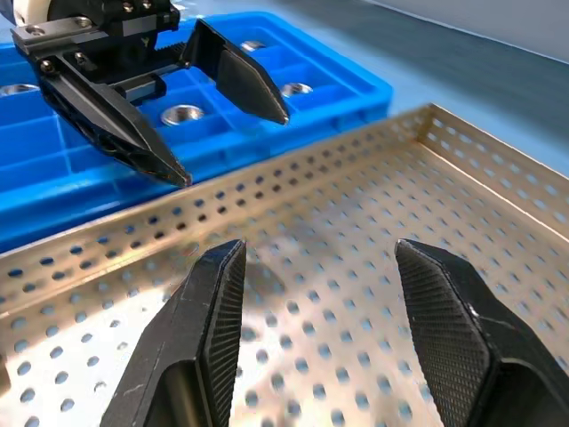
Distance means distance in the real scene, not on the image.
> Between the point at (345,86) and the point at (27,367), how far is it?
0.297 metres
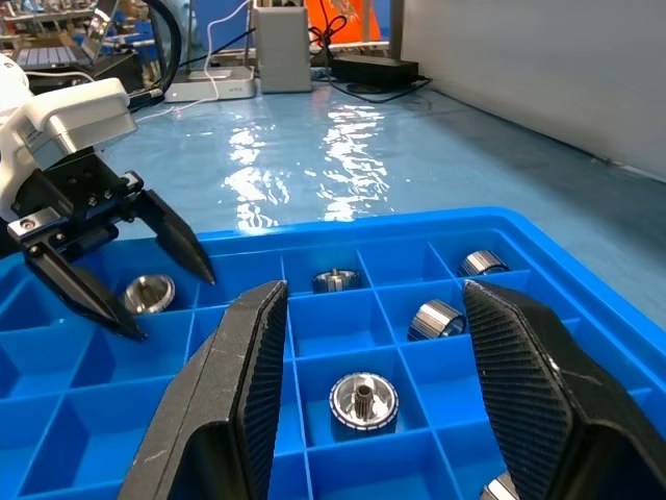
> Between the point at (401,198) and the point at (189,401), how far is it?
0.395 metres
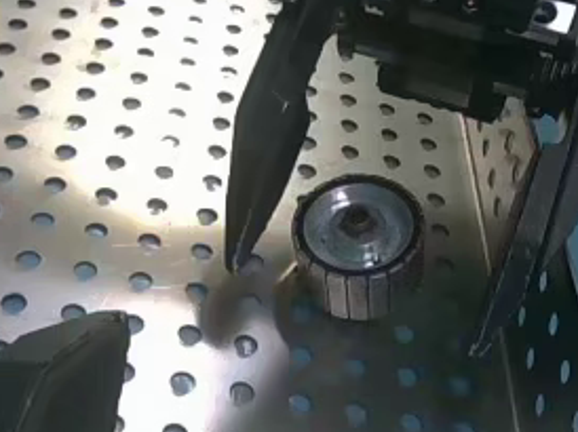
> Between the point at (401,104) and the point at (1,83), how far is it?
0.144 metres
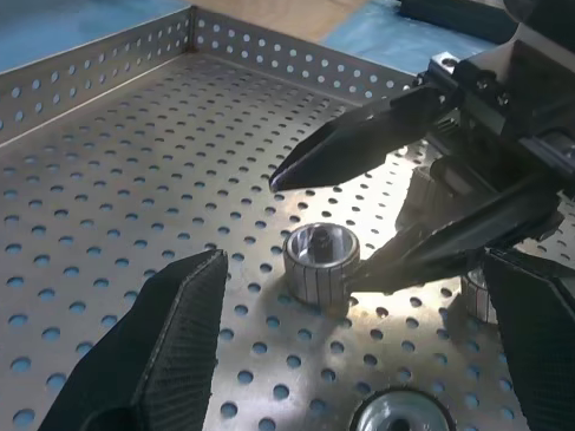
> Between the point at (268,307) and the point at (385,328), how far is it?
0.055 metres
